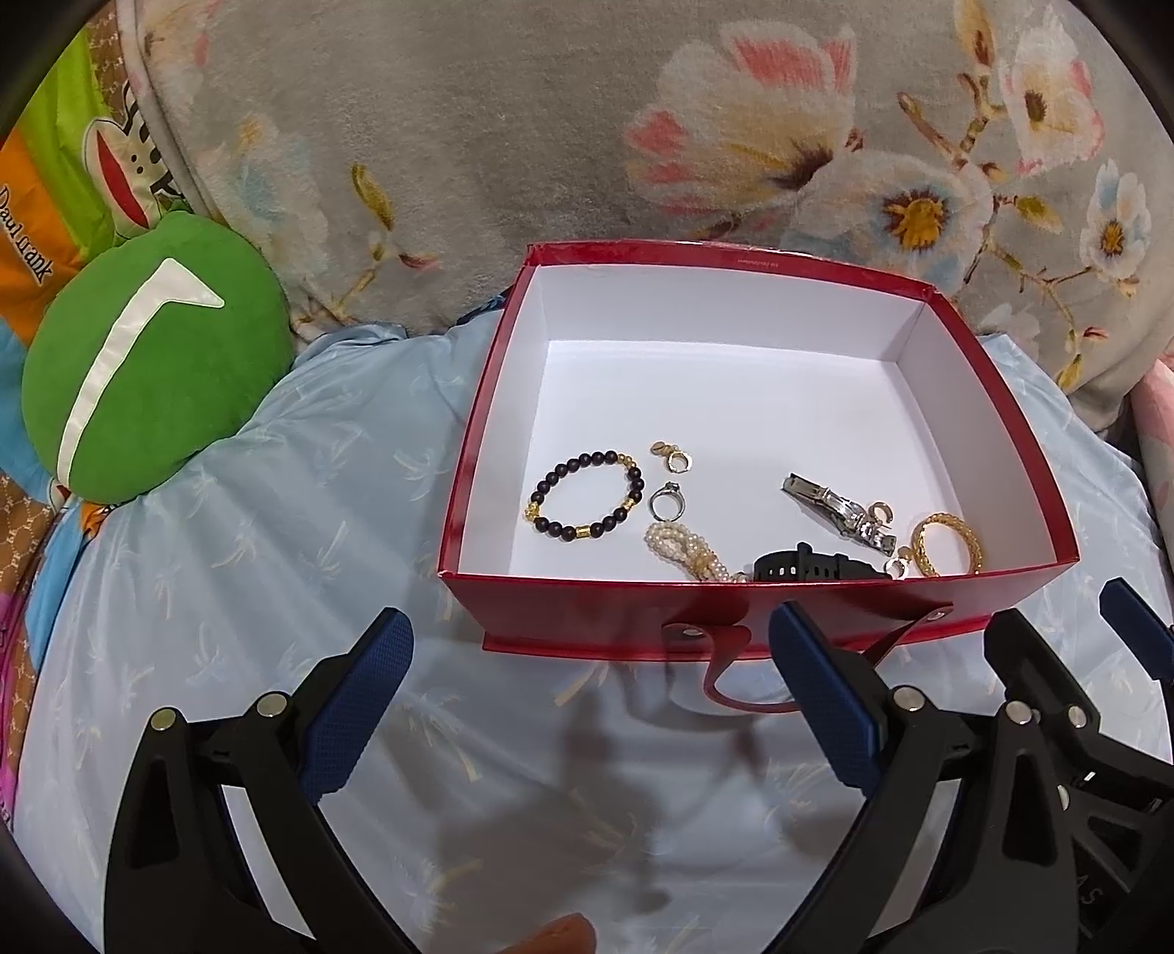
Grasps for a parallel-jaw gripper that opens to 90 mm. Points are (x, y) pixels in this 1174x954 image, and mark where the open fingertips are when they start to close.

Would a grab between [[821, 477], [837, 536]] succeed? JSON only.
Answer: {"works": false, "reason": "slips"}

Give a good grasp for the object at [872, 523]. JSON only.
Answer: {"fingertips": [[817, 530], [839, 482]]}

